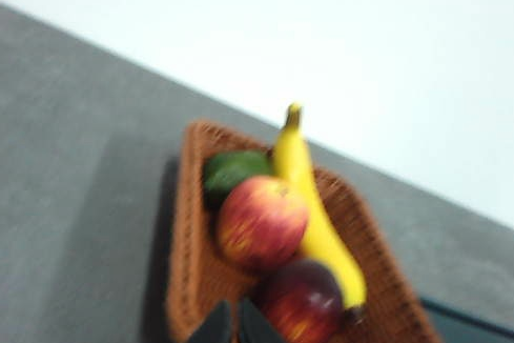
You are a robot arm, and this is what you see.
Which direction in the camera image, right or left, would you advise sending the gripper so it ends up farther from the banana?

Left

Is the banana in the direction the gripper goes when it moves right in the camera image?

Yes

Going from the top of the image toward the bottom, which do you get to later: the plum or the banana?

The plum

